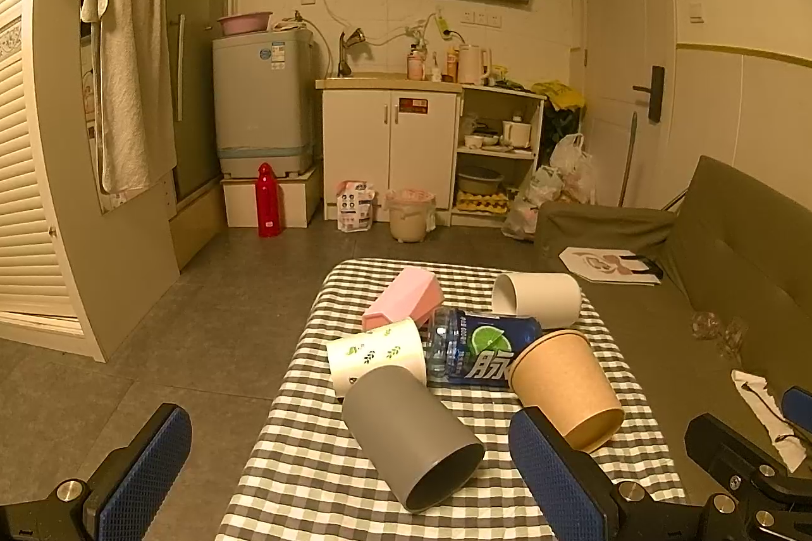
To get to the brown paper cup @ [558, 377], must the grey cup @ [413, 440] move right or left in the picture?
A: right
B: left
A
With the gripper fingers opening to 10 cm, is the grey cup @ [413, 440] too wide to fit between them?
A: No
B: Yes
A
